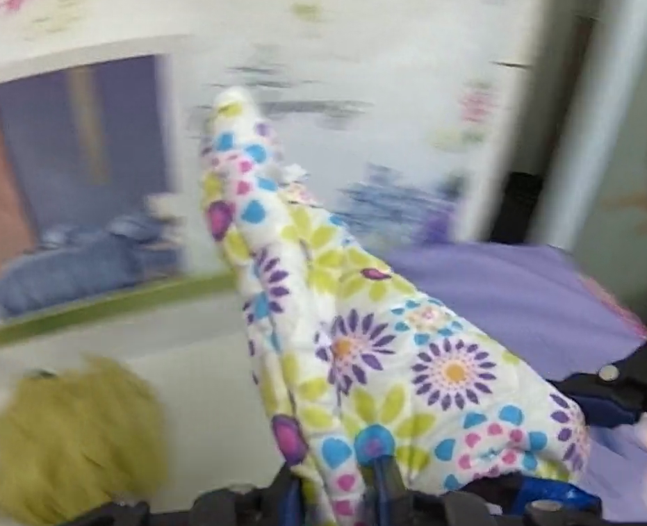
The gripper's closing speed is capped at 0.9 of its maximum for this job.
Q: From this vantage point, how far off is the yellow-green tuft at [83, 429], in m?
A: ~0.253 meters.
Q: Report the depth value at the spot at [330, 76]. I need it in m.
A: ~0.397 meters.
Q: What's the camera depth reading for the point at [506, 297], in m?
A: ~0.525 meters.
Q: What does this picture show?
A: Black gripper parts are at the bottom edge near a white cloth printed with colourful flowers, with a purple surface, a yellow-green fluffy object and a blurry picture-covered backdrop behind it.
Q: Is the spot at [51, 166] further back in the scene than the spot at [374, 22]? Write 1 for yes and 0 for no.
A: 0
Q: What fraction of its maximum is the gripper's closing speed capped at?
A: It is capped at 0.9 of its maximum.
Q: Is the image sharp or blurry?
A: Somewhat blurry, especially the background.
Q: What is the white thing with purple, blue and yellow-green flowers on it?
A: It looks like a piece of fabric with a floral print.
